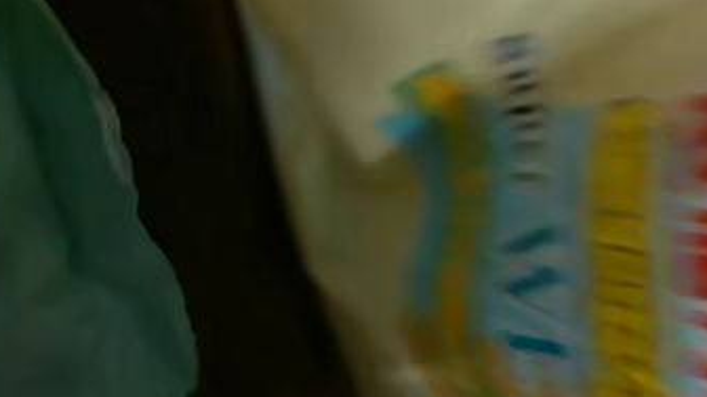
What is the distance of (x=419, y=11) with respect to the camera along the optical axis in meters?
0.090

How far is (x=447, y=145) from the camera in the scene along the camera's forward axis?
0.310ft

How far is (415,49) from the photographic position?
0.298 feet

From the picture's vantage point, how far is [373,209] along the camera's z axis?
96mm
